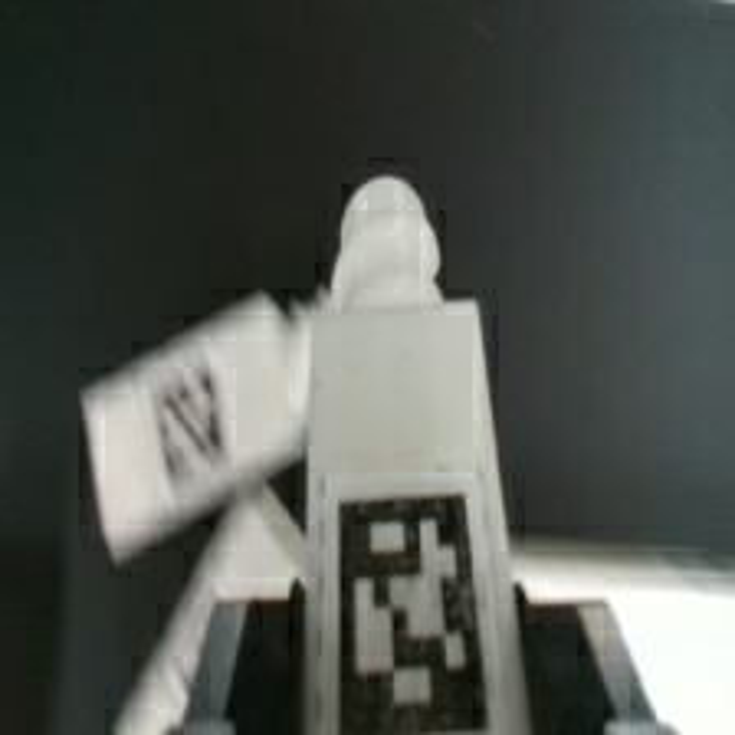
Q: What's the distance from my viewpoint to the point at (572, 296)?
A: ~19.2cm
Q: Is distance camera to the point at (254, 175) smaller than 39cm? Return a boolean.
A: true
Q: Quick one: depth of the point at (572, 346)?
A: ~19.1cm
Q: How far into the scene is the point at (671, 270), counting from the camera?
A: ~19.2cm
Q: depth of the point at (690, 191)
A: ~19.3cm
